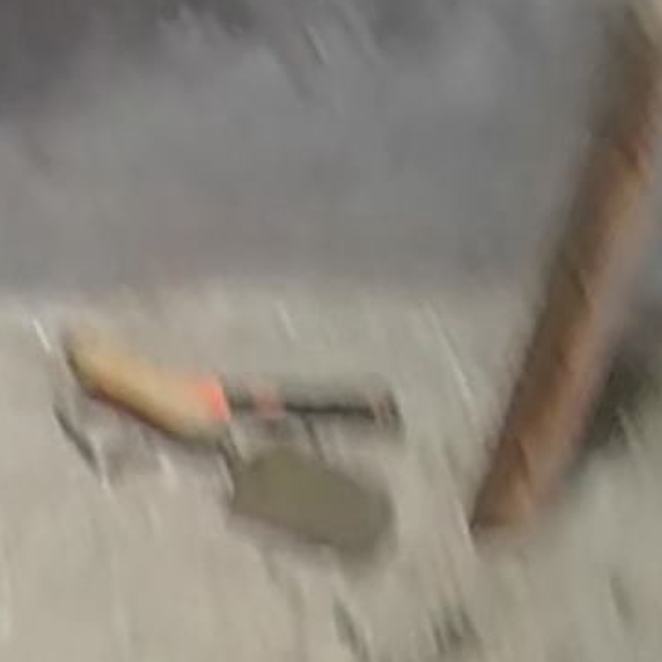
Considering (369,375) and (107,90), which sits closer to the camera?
(107,90)

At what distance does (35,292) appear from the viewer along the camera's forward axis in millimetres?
1110

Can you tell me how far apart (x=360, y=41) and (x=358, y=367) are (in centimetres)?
32.6

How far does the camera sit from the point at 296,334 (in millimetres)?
1144

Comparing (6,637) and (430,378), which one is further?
(430,378)

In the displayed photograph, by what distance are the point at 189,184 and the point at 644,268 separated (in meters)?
0.388

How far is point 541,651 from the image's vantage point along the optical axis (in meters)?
1.027

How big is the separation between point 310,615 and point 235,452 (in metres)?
0.153

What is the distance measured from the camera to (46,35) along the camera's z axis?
90.1cm

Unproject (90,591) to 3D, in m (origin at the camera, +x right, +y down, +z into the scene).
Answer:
(-0.188, 0.204, 1.003)

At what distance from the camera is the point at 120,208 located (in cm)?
104.8

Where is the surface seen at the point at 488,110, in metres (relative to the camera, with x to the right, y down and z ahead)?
(0.115, -0.161, 0.977)

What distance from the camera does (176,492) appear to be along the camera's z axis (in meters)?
1.063

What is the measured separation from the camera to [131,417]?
1.081 metres

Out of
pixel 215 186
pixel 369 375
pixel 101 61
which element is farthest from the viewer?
pixel 369 375

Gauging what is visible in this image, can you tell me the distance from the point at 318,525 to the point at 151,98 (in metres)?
0.366

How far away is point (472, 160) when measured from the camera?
1.015m

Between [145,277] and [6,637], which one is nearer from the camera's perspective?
[6,637]

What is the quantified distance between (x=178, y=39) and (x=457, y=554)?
46.1 centimetres

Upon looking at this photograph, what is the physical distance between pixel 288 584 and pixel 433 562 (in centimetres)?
11.8

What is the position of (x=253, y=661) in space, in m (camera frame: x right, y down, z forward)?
(-0.059, 0.253, 0.992)

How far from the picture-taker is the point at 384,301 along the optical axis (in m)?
1.169

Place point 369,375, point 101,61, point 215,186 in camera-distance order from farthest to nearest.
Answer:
1. point 369,375
2. point 215,186
3. point 101,61
